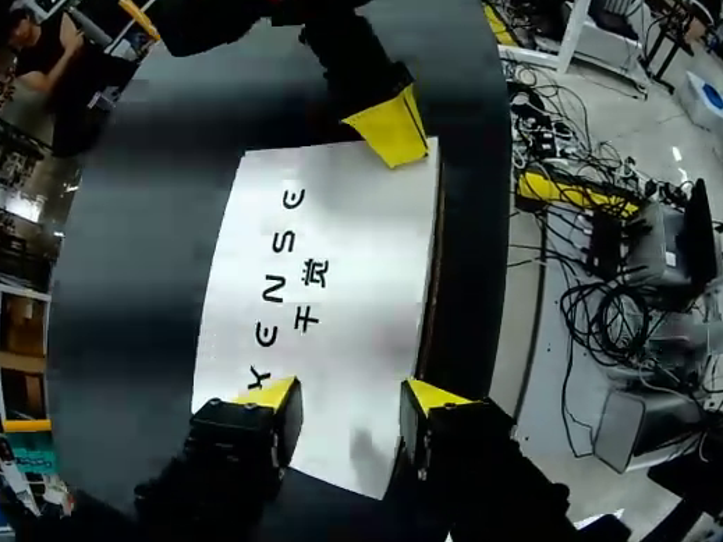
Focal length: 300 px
Q: i need the depth for the spot at pixel [355, 206]
(A) 106 mm
(B) 153 mm
A: (B)
Q: Kindly provide the distance between the white box at [329, 282] and the spot at pixel [355, 206].
(A) 42 mm
(B) 25 mm
A: (A)
Q: Tell me by how much the spot at pixel [220, 179] is farther from the camera than the white box at [329, 282].
(A) 180 mm
(B) 92 mm
A: (B)
Q: Please tell me the depth of the spot at pixel [290, 385] as seen from the camera.
(A) 188 mm
(B) 99 mm
A: (B)
